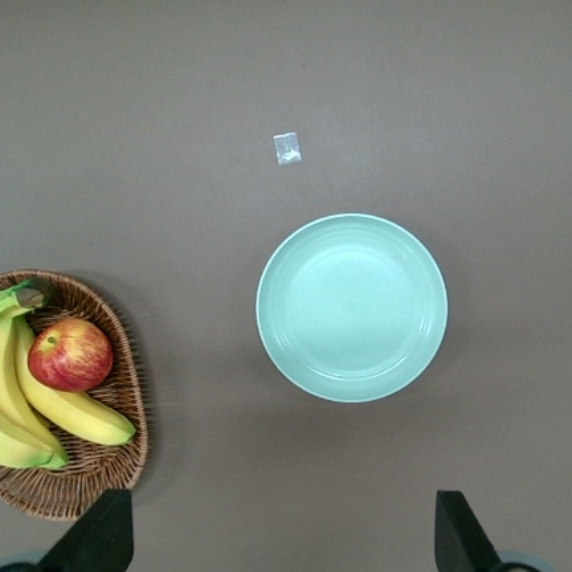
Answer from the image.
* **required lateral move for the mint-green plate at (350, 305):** Right.
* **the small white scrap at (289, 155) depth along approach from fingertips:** 38.7 cm.
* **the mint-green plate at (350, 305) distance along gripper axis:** 39.0 cm.
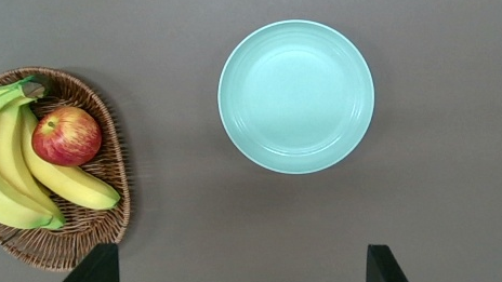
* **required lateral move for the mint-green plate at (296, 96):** Right.
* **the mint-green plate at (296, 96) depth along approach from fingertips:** 39.0 cm.
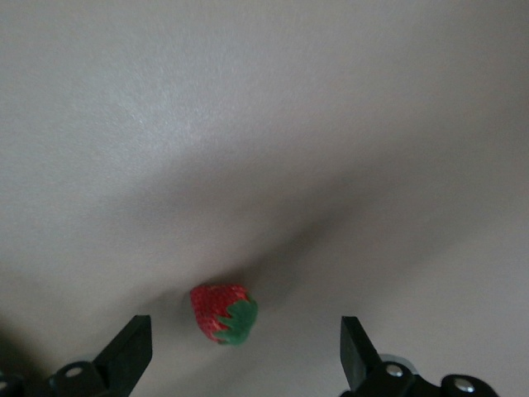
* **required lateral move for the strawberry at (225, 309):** Left.
